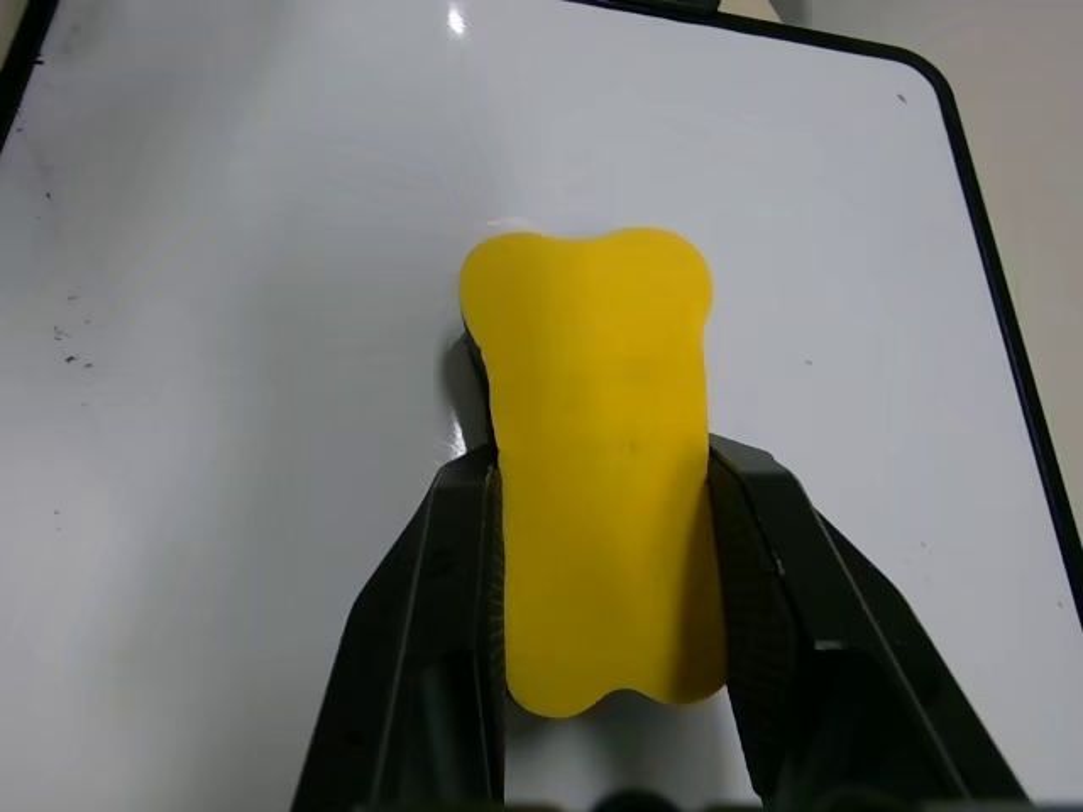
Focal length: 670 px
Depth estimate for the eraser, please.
3.5 inches
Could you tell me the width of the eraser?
1.1 inches
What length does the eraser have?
2.4 inches
